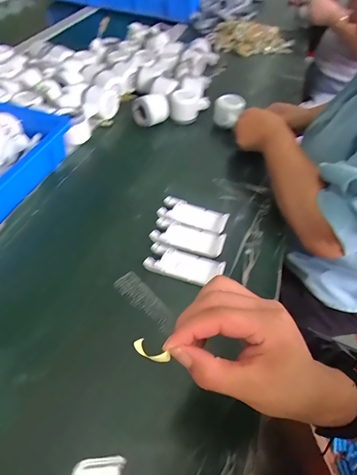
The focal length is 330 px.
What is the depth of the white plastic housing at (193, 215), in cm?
52.5
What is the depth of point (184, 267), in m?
0.45
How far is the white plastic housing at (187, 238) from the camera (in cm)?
48.6
